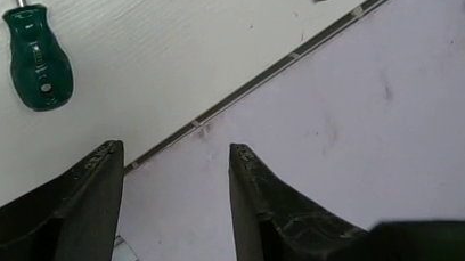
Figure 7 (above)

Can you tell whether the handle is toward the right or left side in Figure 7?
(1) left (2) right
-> (1) left
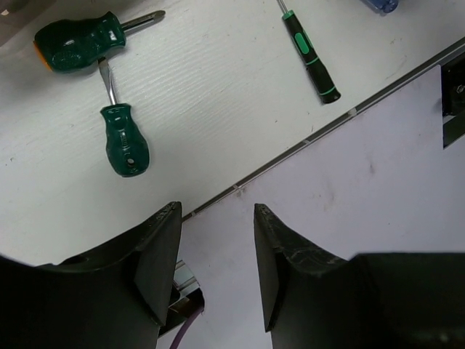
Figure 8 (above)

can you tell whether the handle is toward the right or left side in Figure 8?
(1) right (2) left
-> (2) left
